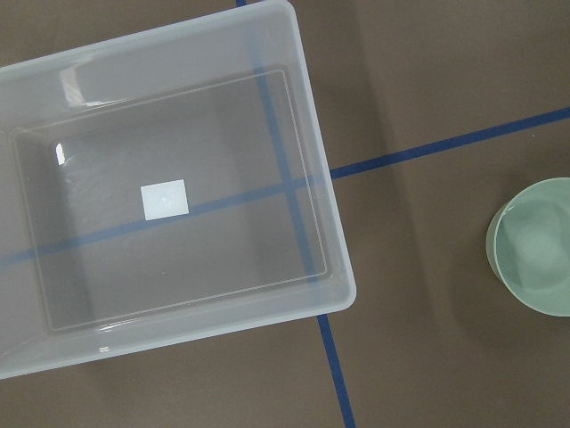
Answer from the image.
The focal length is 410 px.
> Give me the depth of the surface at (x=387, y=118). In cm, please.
40.9 centimeters.
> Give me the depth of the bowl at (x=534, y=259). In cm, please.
39.9 centimeters.
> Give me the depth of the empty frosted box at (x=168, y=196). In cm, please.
41.9 centimeters.
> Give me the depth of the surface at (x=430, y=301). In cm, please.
40.4 centimeters.
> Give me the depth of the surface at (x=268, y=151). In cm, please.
41.5 centimeters.
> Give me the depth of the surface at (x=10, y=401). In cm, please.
42.5 centimeters.
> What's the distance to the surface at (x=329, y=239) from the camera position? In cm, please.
38.6 centimeters.
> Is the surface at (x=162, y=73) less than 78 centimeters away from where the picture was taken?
Yep.
